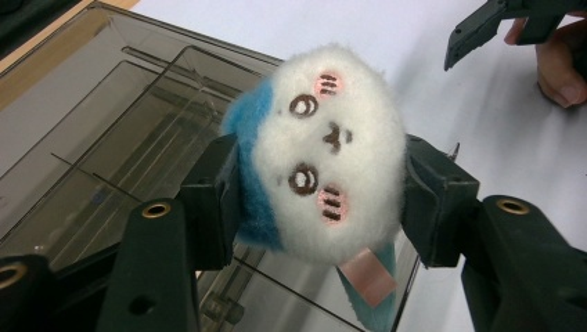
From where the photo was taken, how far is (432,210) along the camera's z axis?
7.3cm

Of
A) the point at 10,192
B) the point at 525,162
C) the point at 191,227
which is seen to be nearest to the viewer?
the point at 191,227

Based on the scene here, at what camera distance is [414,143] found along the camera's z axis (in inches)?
3.54

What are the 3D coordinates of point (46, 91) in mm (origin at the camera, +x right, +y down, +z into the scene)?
(-135, -41, 163)

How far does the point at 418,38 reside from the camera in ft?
0.934

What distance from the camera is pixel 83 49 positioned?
0.171 meters

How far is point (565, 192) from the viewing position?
20.8 cm

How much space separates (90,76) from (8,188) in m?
0.076

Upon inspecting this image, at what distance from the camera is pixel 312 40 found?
291 millimetres

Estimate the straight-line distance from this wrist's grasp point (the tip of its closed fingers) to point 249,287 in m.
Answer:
0.121

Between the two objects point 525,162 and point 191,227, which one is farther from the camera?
point 525,162

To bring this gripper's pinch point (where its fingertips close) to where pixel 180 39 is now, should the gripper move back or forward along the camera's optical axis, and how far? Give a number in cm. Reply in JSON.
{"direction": "forward", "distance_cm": 4.5}

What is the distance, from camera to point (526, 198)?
0.208 meters

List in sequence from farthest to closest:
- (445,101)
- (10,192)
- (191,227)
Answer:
(445,101) → (10,192) → (191,227)

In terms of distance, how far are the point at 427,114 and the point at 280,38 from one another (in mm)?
157

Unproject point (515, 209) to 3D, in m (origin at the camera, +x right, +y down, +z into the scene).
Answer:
(0.051, 0.010, 0.068)

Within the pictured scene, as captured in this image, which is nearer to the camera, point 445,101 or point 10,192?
point 10,192

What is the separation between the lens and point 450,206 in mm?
71

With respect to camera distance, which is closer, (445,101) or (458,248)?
(458,248)

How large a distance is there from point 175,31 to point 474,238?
0.511 feet

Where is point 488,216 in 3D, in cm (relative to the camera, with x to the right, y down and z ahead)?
(4.2, 1.1, 6.5)

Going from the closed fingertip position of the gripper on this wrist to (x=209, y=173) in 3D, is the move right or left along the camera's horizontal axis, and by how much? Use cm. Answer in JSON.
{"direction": "left", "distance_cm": 2.5}

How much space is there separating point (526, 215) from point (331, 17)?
0.292 metres

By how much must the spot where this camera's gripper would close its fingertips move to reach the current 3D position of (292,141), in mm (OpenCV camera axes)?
(-5, -1, -34)

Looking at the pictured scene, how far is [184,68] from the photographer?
171mm
